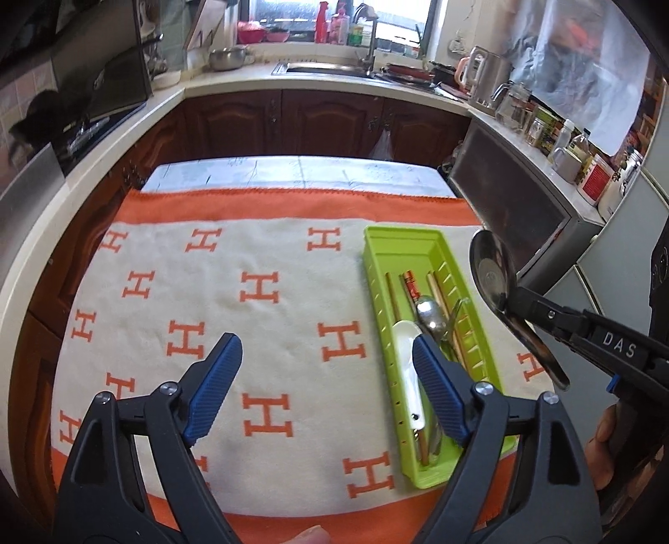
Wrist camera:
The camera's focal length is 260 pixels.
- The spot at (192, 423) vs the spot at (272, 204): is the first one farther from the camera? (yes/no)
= no
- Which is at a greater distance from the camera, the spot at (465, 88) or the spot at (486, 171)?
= spot at (465, 88)
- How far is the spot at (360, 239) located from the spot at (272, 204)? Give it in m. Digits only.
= 0.146
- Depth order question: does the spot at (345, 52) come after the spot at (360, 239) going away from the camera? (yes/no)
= yes
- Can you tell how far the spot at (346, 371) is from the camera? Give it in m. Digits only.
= 0.240
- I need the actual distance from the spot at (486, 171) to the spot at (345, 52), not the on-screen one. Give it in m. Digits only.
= 0.896
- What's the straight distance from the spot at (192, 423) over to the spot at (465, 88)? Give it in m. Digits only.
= 1.392
